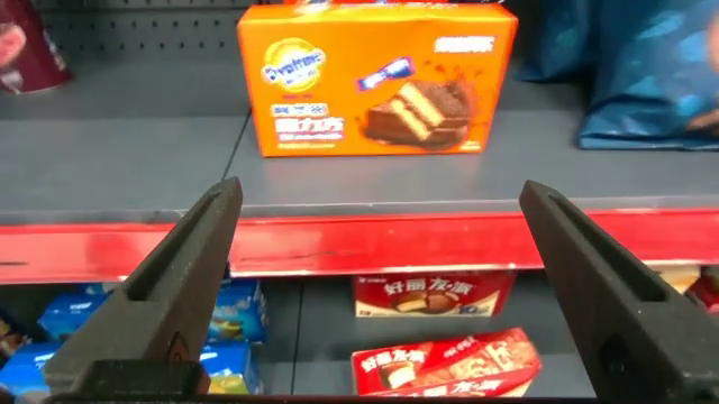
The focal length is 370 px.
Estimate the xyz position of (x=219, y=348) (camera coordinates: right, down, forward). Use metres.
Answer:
(-0.178, 0.193, 0.480)

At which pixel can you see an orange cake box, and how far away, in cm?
[376,77], 25.6 cm

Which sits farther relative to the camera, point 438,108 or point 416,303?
point 416,303

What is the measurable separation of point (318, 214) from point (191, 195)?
0.297ft

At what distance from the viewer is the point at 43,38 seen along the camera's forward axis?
373mm

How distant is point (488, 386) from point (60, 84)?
616 mm

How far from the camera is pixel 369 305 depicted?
0.662m

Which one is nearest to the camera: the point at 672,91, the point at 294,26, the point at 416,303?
the point at 294,26

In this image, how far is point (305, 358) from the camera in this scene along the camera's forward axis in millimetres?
614

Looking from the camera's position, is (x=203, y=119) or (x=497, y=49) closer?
(x=497, y=49)

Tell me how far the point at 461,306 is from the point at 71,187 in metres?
0.600

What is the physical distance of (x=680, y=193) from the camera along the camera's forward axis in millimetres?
267

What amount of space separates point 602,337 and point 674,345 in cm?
1.7

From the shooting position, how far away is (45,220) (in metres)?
0.245

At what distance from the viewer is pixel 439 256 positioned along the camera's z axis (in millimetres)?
264

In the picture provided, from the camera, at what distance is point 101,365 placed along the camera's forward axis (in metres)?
0.061

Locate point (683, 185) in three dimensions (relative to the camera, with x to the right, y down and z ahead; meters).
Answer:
(0.244, -0.011, 0.274)

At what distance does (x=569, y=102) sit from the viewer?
384 mm
